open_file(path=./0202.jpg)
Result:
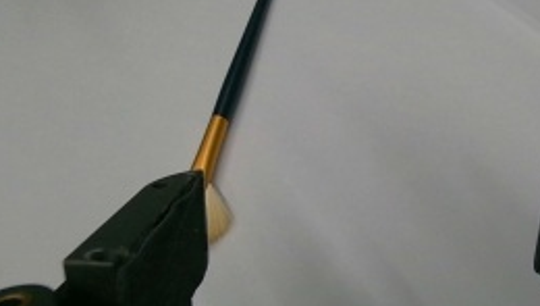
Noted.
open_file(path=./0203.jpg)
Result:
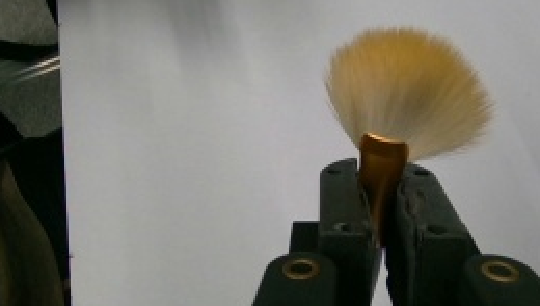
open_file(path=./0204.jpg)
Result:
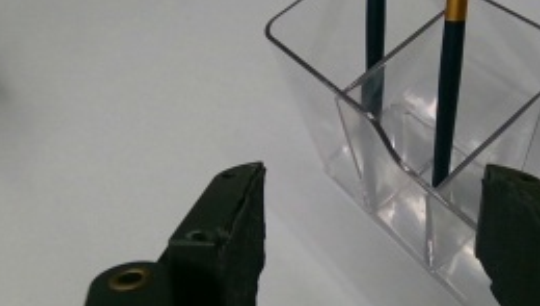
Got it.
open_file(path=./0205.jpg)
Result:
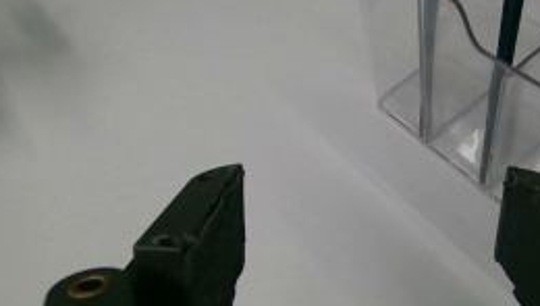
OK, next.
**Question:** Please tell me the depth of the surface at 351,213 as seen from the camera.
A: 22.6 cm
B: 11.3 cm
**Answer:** A: 22.6 cm

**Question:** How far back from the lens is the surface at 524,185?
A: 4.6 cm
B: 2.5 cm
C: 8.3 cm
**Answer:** C: 8.3 cm

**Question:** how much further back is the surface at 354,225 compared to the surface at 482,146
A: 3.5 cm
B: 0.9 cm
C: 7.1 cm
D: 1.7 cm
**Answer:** A: 3.5 cm

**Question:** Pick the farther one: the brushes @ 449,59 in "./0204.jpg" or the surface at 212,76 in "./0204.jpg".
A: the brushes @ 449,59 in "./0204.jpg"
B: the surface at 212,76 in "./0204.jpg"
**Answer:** B: the surface at 212,76 in "./0204.jpg"

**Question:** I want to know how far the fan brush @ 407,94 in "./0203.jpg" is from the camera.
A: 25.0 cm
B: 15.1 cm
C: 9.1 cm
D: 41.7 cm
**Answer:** C: 9.1 cm

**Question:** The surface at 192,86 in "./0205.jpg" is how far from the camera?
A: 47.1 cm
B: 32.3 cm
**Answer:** B: 32.3 cm

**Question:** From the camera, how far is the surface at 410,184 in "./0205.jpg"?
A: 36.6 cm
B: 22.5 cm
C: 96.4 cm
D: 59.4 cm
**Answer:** B: 22.5 cm

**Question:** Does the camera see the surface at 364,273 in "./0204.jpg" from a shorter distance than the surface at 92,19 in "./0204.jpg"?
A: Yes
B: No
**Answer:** A: Yes

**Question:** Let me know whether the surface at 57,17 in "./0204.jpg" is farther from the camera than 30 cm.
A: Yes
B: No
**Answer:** A: Yes

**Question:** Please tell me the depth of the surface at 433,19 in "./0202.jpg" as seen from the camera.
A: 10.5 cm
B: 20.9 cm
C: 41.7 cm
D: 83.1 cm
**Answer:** B: 20.9 cm

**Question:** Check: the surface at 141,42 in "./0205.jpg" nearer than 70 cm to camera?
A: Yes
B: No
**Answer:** A: Yes

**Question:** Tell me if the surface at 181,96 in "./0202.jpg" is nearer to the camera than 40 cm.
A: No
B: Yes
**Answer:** B: Yes

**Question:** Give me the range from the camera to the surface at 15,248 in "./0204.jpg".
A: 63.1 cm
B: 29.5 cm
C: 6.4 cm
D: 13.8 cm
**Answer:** B: 29.5 cm

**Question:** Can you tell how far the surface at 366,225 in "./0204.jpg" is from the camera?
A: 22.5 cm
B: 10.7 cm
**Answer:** A: 22.5 cm

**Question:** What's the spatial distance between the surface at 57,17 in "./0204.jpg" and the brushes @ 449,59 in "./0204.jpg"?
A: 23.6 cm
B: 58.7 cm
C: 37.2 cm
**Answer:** C: 37.2 cm

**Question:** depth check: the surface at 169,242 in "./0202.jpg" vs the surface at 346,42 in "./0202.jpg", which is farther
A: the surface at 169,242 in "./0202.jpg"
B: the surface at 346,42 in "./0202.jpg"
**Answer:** B: the surface at 346,42 in "./0202.jpg"

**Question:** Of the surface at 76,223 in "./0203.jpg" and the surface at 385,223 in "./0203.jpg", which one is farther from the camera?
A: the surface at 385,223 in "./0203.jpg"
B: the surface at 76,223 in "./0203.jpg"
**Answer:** B: the surface at 76,223 in "./0203.jpg"

